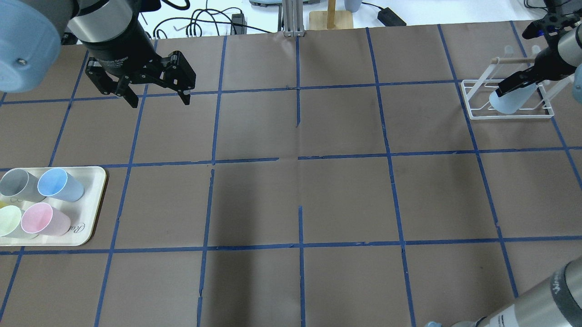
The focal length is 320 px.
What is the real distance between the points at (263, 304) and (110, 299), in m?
0.369
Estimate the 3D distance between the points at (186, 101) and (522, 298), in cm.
54.5
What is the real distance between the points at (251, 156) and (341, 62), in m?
0.425
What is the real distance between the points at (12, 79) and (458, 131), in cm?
94.2
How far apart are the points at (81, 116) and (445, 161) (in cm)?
108.5
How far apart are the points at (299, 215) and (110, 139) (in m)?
0.610
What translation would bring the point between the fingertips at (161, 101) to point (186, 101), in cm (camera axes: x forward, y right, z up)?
-1.5, 4.9, -0.3
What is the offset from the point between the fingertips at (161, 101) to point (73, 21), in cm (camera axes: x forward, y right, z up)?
-20.1, -1.5, 5.0
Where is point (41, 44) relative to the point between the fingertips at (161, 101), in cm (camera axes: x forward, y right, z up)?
-29.4, 2.2, -1.1
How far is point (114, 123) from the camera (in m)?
0.971
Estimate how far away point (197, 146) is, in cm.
91.5
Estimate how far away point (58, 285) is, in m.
0.776
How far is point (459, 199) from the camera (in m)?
0.814
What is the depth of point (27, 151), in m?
0.945
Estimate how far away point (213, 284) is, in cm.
76.0
